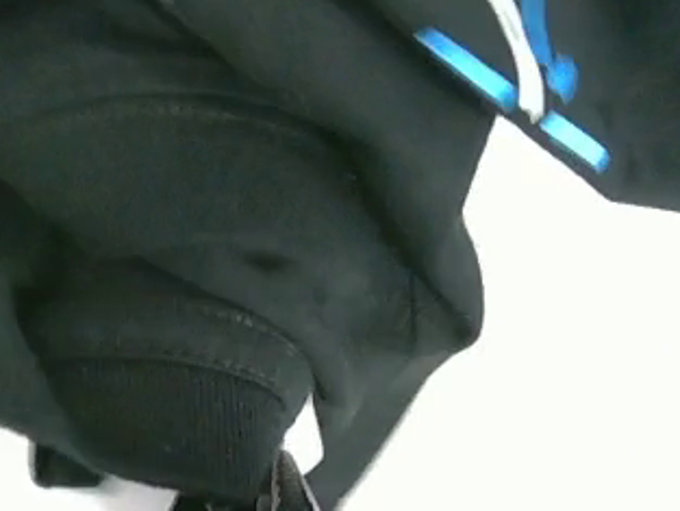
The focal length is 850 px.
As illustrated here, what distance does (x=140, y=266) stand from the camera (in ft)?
0.47

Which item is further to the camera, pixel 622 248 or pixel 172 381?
pixel 622 248

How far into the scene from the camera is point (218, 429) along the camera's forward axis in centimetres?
13.2

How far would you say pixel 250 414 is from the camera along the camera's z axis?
0.14 m

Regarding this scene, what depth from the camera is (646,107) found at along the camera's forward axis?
187 millimetres

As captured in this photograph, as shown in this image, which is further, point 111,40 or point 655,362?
point 655,362

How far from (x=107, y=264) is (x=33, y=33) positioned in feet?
0.13

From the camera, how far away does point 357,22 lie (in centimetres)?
15.5

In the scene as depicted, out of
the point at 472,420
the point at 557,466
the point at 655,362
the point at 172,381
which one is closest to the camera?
the point at 172,381

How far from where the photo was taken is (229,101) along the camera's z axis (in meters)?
0.15

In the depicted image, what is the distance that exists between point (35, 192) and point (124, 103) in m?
0.02

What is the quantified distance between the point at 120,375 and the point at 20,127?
46 mm

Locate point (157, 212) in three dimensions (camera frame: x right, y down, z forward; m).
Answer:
(-0.031, -0.007, 0.144)

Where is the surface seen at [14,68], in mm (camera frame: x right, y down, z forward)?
(-55, -31, 143)

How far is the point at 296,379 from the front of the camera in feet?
0.49

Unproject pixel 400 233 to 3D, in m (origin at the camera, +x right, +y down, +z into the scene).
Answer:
(0.012, -0.004, 0.170)

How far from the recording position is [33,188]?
5.67 inches

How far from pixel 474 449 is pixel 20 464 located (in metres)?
0.15

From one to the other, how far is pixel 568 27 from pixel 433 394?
0.12 metres

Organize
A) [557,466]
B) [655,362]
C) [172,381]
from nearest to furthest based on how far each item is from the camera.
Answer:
1. [172,381]
2. [557,466]
3. [655,362]

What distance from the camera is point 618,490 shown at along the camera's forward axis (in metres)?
0.32

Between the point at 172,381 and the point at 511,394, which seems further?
the point at 511,394

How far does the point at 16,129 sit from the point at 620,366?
237mm
